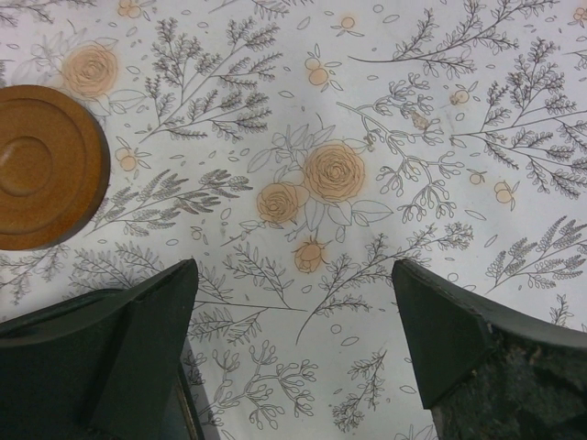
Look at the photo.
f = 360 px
Query: Find a brown coaster. Give the pixel, then the depth in centimetres. Don't guess: give "none" if it isn't shown.
Result: (46, 168), 23.2 cm
Query: distance from camera to the spot at (285, 230)?
Result: 22.9 cm
Query: What is the depth value of the spot at (274, 379)?
Result: 22.1 cm
